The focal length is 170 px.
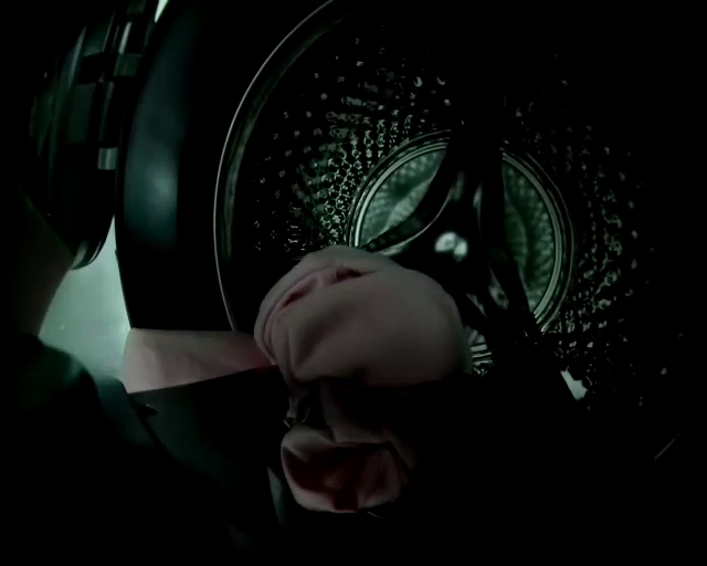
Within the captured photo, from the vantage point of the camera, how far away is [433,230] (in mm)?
321

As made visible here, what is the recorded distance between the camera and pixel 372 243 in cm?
39.8

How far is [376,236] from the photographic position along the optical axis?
394 mm

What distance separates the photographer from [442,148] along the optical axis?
26.8 cm

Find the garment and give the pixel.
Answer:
[365,321]

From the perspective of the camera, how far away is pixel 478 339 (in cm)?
31.2

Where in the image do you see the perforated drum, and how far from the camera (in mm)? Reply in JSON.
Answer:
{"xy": [464, 209], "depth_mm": 284}
